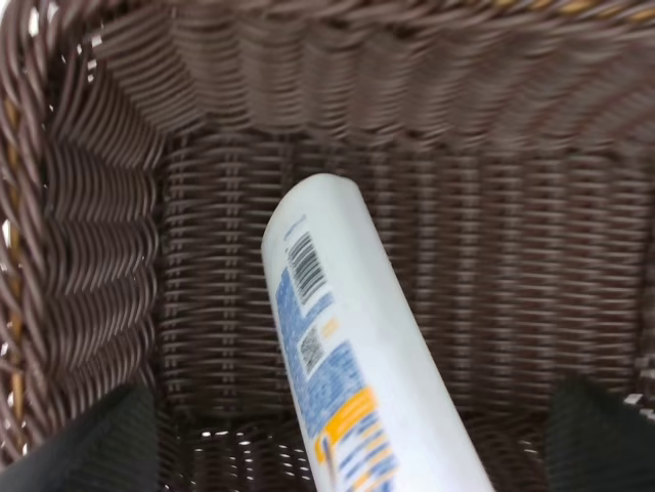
1. What's the straight distance from pixel <186, 328> over to pixel <270, 374> (centimetres)? Round it. Return JSON.
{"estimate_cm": 4}
2. Say the depth of pixel <186, 328>. (Unit: centimetres) Round it. Return JSON.
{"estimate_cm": 28}
3. So how far away from us is pixel <270, 374> in this picture (centimetres)? Round it. Return JSON.
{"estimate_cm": 29}
4. Could you estimate how far pixel <450, 343> is from the camera (centimetres)? Round it. Return JSON.
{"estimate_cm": 30}
